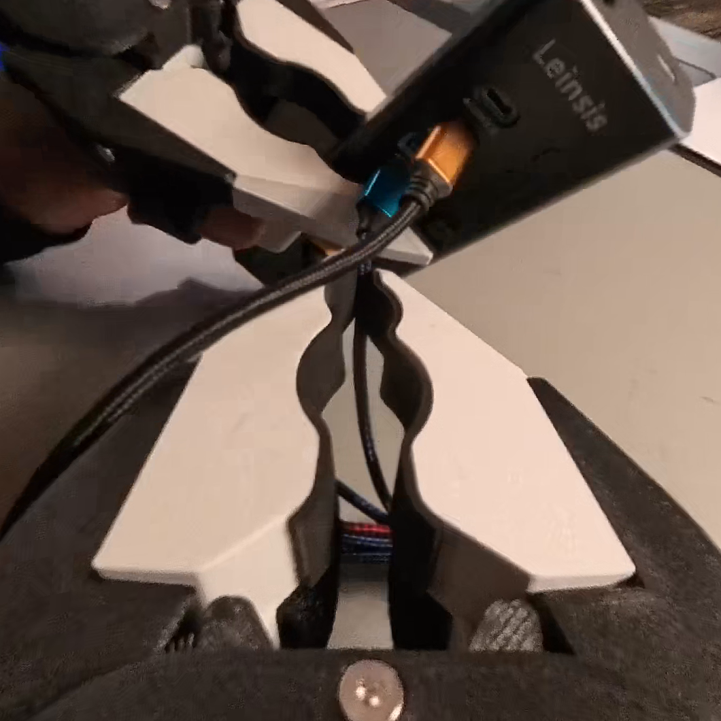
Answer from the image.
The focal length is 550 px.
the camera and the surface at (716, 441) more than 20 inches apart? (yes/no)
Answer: No
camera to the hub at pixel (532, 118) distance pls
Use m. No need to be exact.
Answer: Approx. 0.12 metres
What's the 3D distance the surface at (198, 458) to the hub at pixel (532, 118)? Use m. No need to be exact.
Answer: Approx. 0.11 metres
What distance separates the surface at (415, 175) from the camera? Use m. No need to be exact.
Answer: Approx. 0.13 metres
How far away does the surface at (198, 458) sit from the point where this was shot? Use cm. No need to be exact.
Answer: Approx. 8 centimetres
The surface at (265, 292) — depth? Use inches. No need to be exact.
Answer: Approx. 4 inches
